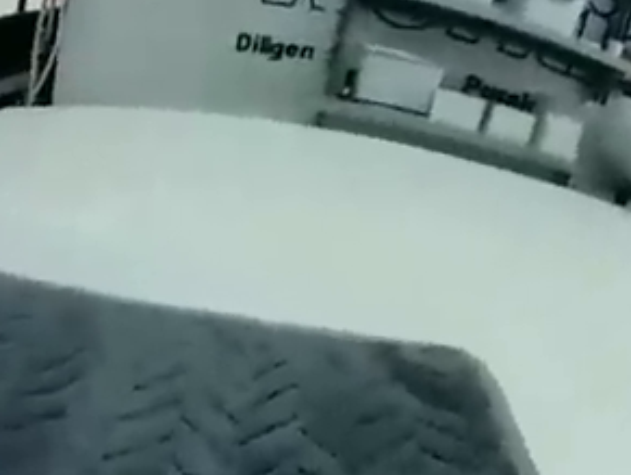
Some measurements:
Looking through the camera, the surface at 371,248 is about 0.4 m away.
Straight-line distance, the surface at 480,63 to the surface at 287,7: 1.1 m.
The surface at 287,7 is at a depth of 2.3 m.
